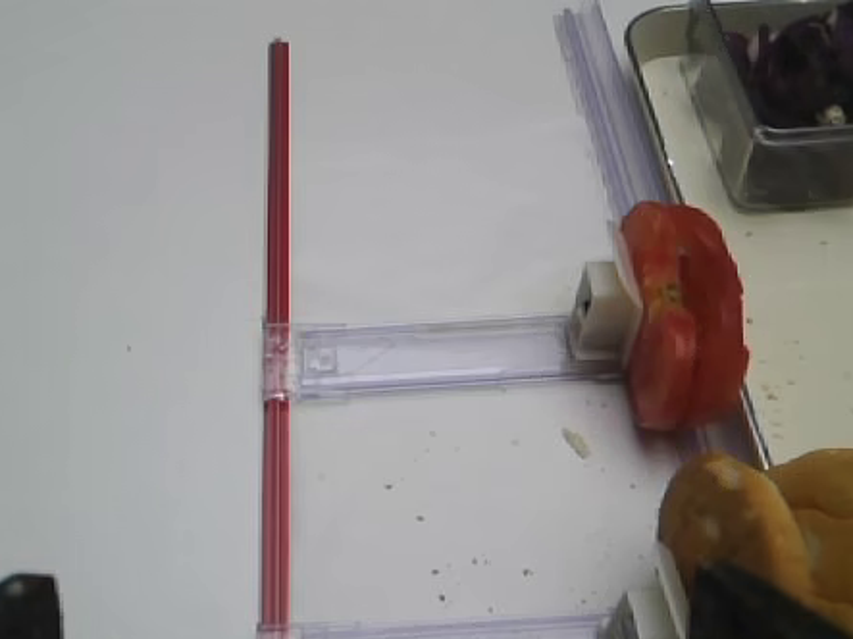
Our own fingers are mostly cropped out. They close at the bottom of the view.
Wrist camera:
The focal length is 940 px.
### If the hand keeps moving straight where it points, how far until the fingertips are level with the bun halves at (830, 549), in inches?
about 5.7 inches

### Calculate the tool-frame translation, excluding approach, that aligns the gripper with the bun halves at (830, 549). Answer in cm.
13.7 centimeters to the right and 6.9 centimeters down

